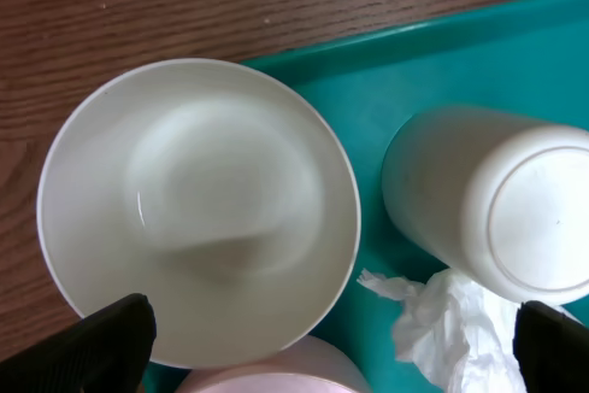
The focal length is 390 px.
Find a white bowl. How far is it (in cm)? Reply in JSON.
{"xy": [199, 195], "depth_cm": 19.0}
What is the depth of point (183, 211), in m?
0.190
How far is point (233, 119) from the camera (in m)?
0.184
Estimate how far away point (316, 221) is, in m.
0.189
